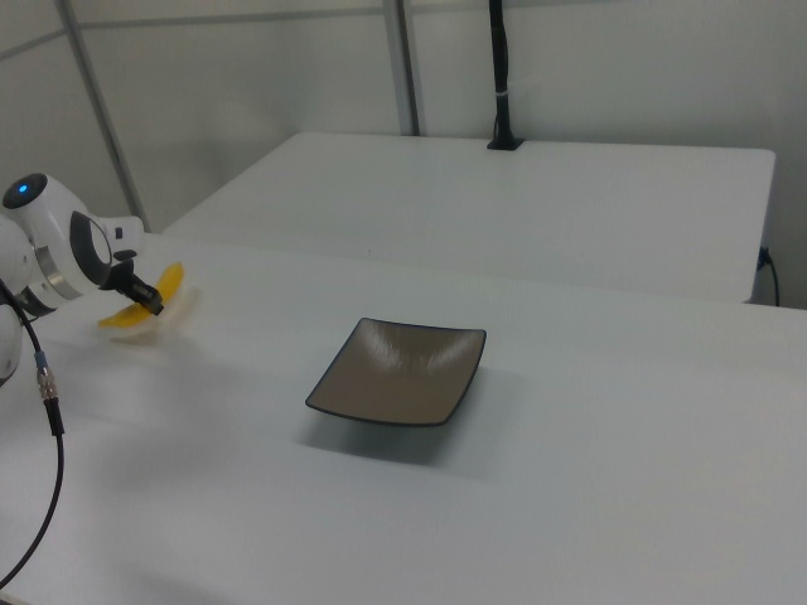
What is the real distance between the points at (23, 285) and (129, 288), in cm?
39.5
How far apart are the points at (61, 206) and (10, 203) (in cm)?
6.4
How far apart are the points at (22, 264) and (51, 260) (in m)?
0.208
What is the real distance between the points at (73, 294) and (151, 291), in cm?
20.2
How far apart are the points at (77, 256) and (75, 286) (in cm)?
4.4
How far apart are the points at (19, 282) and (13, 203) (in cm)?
25.8
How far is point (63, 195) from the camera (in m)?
1.079
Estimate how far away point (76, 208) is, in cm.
109.9
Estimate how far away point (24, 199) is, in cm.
104.3
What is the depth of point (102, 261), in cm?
107.3
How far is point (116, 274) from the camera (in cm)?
121.7
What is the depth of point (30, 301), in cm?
104.5
